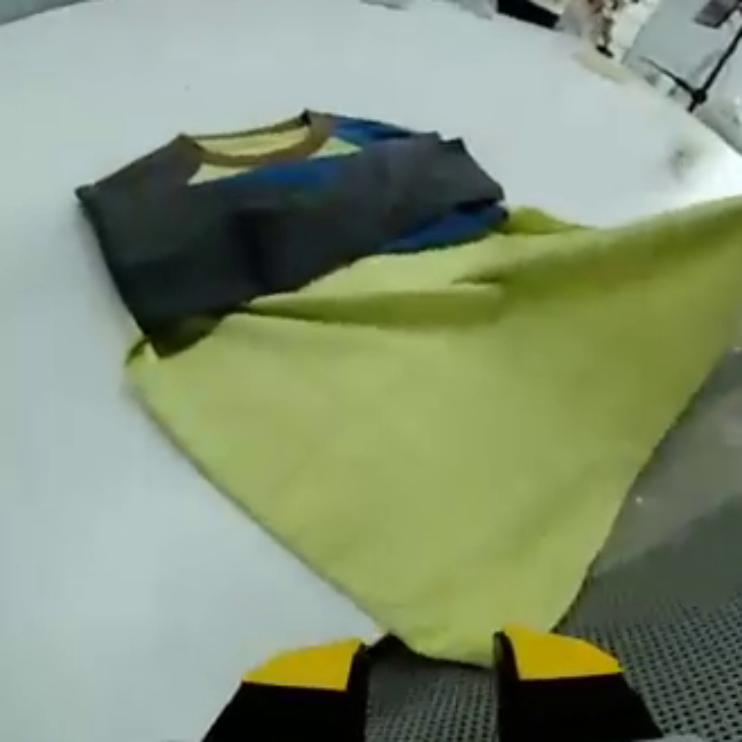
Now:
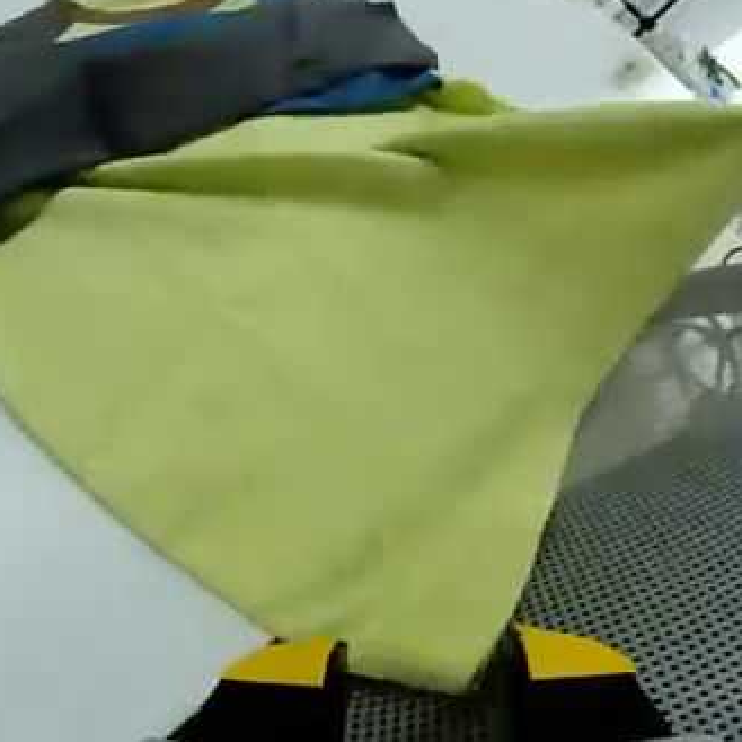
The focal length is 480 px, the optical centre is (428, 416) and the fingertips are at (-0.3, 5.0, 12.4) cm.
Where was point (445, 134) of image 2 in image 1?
[510, 263]
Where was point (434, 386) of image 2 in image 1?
[509, 463]
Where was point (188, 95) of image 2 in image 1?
[315, 243]
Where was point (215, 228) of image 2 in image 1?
[343, 347]
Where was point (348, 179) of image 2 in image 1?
[439, 306]
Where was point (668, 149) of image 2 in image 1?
[688, 250]
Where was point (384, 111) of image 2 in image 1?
[464, 243]
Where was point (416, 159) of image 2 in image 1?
[489, 285]
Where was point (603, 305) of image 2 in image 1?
[645, 390]
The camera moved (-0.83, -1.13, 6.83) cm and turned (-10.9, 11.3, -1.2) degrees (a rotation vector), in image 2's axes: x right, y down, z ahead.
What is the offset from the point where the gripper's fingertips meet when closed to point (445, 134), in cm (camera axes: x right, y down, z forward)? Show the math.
Same point in image 1: (510, 263)
Lens distortion: too large to triangulate
Depth ≈ 19.7 cm
Right of the camera ≈ 0.8 cm
Down from the camera ≈ -13.3 cm
From the fingertips = (right, down, depth) - fingertips = (0.8, -13.3, 19.7) - (-0.3, 5.0, 12.4) = (1.1, -18.3, 7.3) cm
Would closing now pinch that exact spot? no
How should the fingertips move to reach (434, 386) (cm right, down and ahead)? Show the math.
Same point in image 1: (509, 463)
Lens distortion: too large to triangulate
Depth ≈ 18.6 cm
Right of the camera = (x - centre x) · depth / focal length = (434 - 428) · 18.6 / 480 = 0.2 cm
Down from the camera = (y - centre y) · depth / focal length = (386 - 416) · 18.6 / 480 = -1.2 cm
From the fingertips = (right, down, depth) - fingertips = (0.2, -1.2, 18.6) - (-0.3, 5.0, 12.4) = (0.5, -6.2, 6.2) cm
Would closing now pinch that exact spot? no
